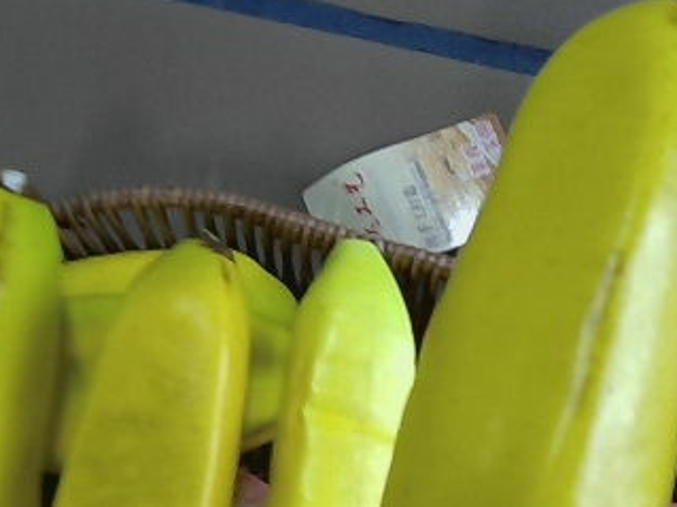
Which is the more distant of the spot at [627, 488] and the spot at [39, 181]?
the spot at [39, 181]
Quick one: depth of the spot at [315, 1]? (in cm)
roughly 35.2cm
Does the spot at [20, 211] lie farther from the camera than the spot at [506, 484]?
yes
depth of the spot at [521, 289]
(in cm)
roughly 13.1cm
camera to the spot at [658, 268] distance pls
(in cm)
roughly 12.9cm
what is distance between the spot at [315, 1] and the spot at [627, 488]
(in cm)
roughly 26.3cm
